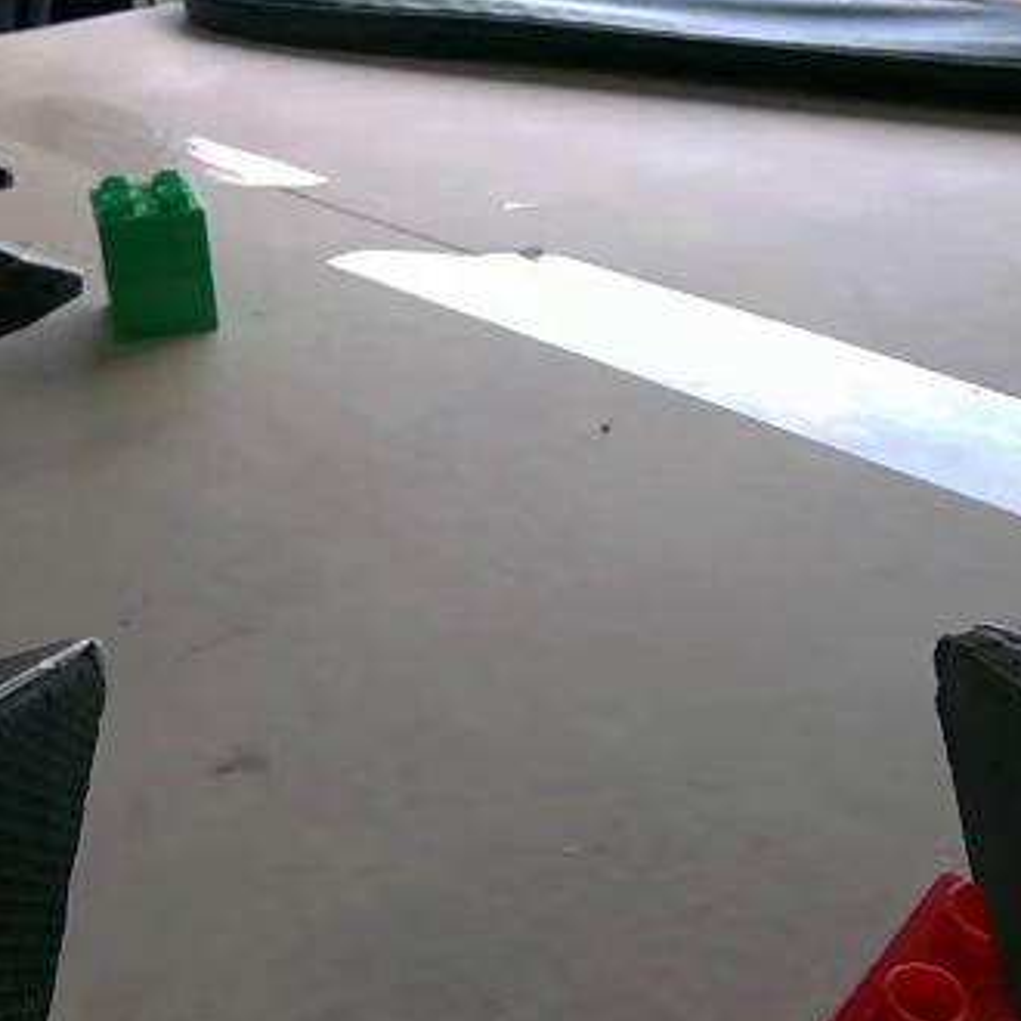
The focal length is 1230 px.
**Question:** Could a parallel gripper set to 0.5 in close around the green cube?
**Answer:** no

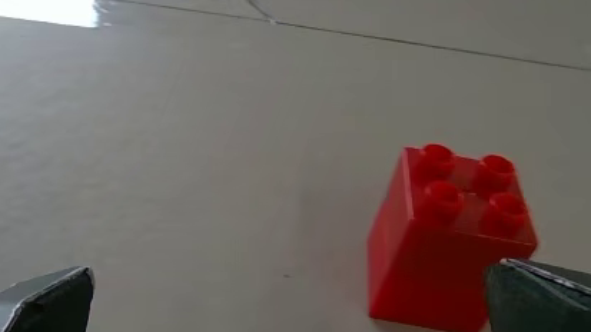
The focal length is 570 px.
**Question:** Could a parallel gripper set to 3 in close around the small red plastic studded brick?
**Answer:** yes

